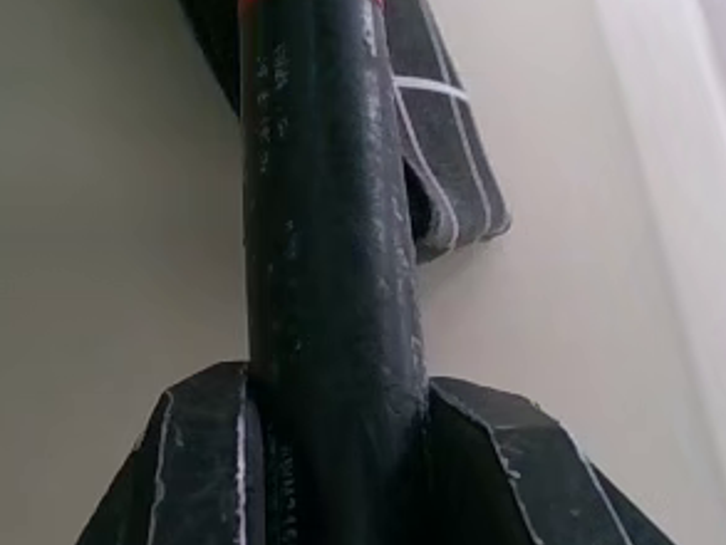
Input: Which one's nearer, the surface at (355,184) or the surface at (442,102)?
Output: the surface at (355,184)
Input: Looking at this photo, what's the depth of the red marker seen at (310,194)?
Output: about 9.5 centimetres
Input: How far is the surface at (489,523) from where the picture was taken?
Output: about 7.0 centimetres
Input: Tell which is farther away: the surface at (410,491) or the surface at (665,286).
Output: the surface at (665,286)
